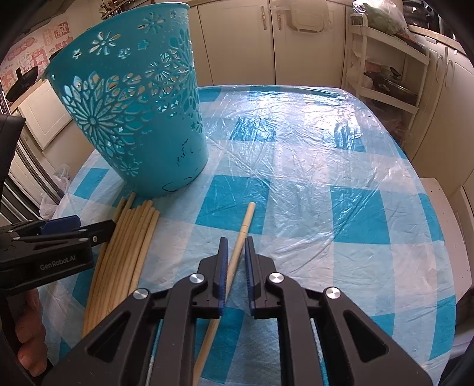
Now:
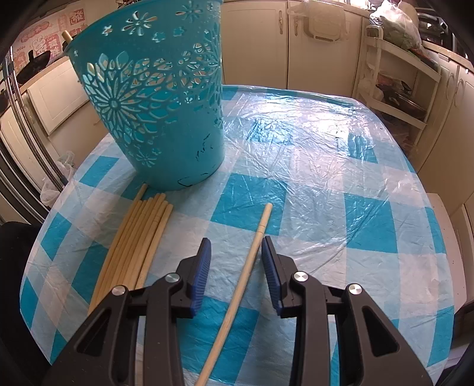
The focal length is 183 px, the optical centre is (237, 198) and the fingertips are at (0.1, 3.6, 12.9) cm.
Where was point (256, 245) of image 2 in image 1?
[239, 245]
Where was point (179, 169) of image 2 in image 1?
[162, 176]
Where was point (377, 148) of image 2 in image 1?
[365, 136]
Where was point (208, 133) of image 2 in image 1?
[186, 138]
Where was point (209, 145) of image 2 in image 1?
[189, 150]
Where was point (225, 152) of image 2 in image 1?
[209, 154]
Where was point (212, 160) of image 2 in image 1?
[194, 163]
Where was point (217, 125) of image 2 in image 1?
[195, 129]
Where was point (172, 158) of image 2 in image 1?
[154, 166]
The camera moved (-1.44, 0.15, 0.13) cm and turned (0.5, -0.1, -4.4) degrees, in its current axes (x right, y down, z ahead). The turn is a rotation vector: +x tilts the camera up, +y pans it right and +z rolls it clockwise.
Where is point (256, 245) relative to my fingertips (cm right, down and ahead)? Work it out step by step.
Same point in image 1: (239, 245)
Lens distortion: small
Corrected for the turn = (239, 245) rotated by (-0.5, 0.1, 4.4) degrees = (236, 247)
Disparity in x = 236 - 256 = -20 px
Pixels from centre = 236 - 237 = -1 px
Depth = (focal length * move right - pixels from centre * move ahead) / disparity = (183 * (-1.44) - (-1) * 0.13) / (-20) = (-263.52 - (-0.13)) / (-20) = -263.39 / (-20) = 13.2 cm
Right of the camera = (x - centre x) * depth / focal length = (256 - 237) * 13.2 / 183 = 1.4 cm
Down from the camera = (y - centre y) * depth / focal length = (245 - 198) * 13.2 / 183 = 3.4 cm
From the fingertips = (right, down, depth) - fingertips = (1.4, 3.4, 13.2) - (0.1, 3.6, 12.9) = (1.3, -0.2, 0.3) cm
Between the fingers? yes
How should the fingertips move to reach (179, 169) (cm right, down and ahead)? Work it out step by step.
Same point in image 1: (162, 176)
Lens distortion: too large to triangulate
Depth by eye: about 14.8 cm
Right of the camera: about -4.9 cm
Down from the camera: about -2.4 cm
From the fingertips = (right, down, depth) - fingertips = (-4.9, -2.4, 14.8) - (0.1, 3.6, 12.9) = (-5.0, -6.0, 1.9) cm
Between the fingers? no
